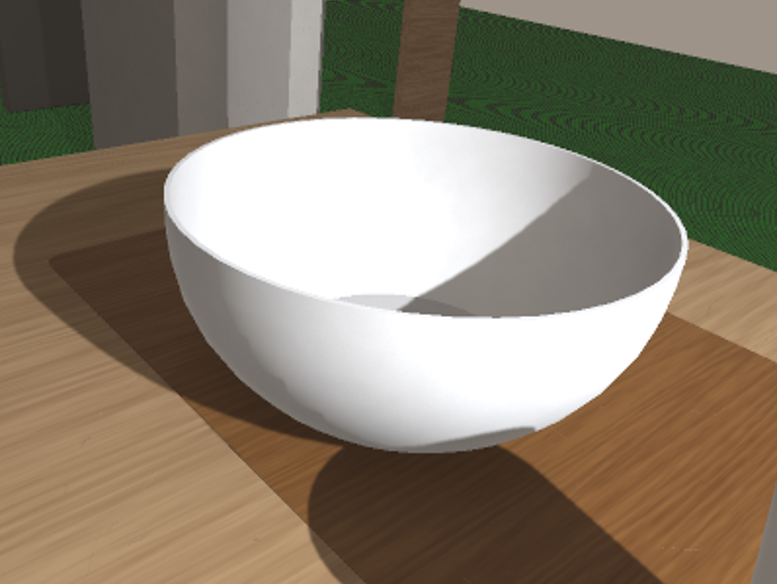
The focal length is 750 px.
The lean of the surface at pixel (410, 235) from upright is 34 deg.
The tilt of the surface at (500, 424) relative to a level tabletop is 64 deg.
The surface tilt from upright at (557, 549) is 90 deg.
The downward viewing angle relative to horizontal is 29 deg.
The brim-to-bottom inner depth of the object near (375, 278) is 9.4 centimeters.
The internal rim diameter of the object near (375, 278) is 22.7 centimeters.
